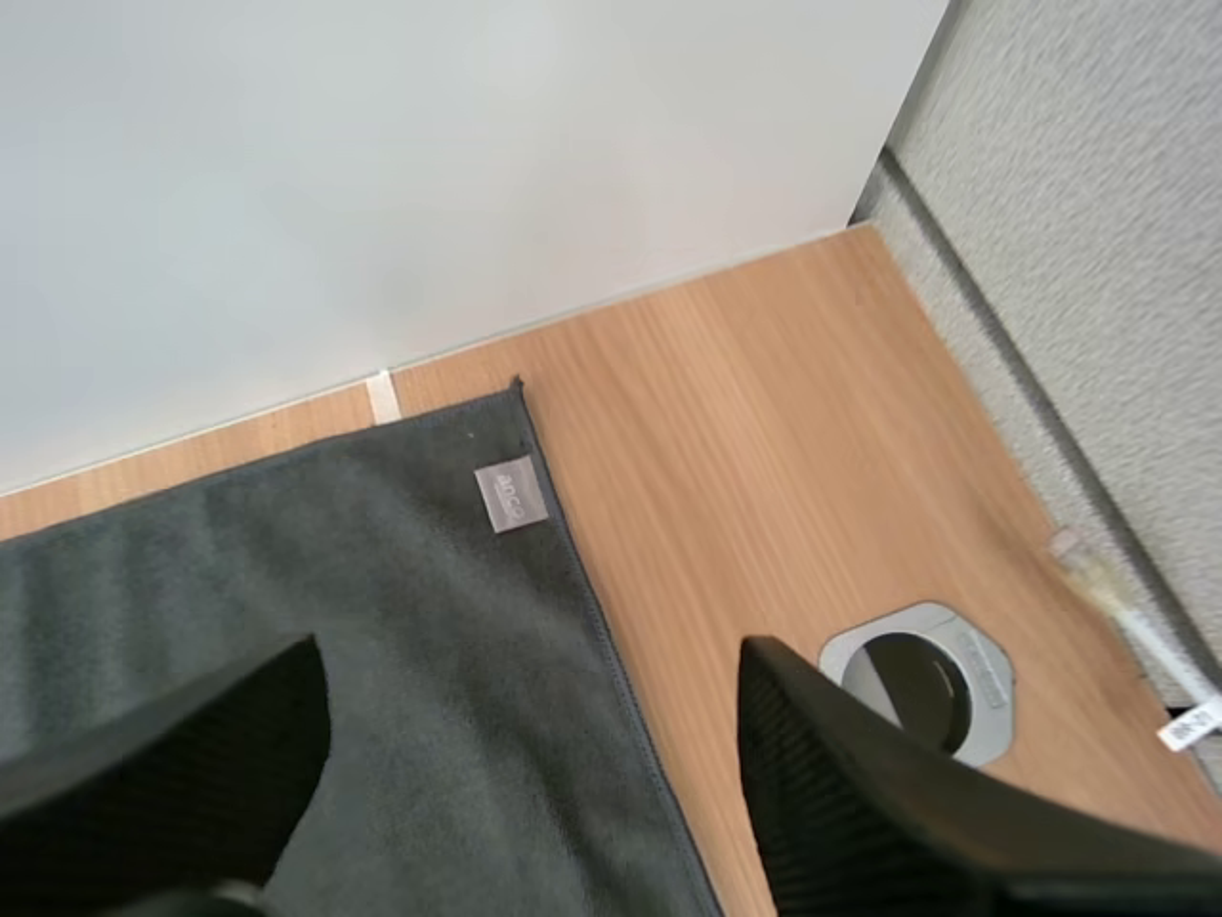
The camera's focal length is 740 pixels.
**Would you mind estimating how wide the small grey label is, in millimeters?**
24

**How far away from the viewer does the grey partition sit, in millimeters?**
279

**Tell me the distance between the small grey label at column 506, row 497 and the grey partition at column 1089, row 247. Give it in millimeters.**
255

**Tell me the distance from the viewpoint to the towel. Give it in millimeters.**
315

